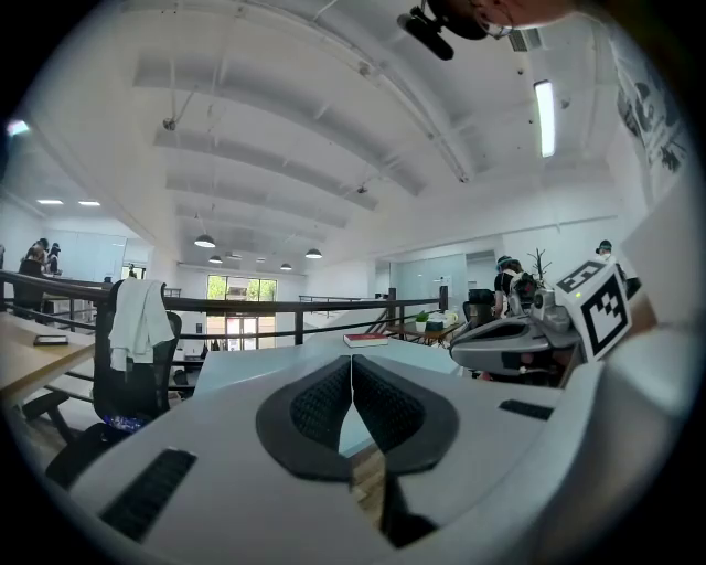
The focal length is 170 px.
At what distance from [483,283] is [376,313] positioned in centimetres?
382.0

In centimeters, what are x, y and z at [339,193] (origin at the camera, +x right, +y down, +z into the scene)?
(-32.5, -230.0, 425.3)

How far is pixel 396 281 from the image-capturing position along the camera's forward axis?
20.667 feet

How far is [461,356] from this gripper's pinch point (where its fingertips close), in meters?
0.12

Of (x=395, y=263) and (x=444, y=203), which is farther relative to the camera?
(x=395, y=263)

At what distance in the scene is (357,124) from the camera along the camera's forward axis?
2.24 m

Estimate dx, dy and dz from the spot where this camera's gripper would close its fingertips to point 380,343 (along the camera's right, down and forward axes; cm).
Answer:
(19.3, 40.8, 99.1)

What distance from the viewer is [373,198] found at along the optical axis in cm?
467.8

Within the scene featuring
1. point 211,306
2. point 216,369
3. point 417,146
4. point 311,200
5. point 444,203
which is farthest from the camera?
point 311,200

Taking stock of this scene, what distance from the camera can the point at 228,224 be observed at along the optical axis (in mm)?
4690

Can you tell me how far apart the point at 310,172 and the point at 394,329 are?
396.6 centimetres

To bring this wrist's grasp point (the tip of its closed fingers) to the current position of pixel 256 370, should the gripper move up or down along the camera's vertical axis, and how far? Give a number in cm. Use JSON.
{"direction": "down", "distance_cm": 35.7}

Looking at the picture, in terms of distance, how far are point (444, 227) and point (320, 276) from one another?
4722 millimetres

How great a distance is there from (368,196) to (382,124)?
8.003 ft

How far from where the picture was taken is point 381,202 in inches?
192.74

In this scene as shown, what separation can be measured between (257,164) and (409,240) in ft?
13.51

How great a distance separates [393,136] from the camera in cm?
244.2

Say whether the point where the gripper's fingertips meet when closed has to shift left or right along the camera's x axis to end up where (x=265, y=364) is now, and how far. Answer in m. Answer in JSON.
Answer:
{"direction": "left", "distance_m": 0.418}

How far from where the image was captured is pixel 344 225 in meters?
6.08

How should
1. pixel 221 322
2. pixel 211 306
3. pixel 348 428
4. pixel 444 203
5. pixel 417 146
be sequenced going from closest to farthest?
1. pixel 348 428
2. pixel 211 306
3. pixel 417 146
4. pixel 444 203
5. pixel 221 322

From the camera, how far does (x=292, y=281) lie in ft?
21.88

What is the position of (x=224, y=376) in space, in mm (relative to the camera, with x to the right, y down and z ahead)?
(-501, 394, 505)

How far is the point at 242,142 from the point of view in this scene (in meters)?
2.42

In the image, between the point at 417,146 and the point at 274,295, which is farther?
the point at 274,295

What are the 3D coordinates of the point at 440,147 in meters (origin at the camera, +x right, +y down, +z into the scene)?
(1.536, -2.239, 2.207)

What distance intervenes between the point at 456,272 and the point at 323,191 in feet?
15.77
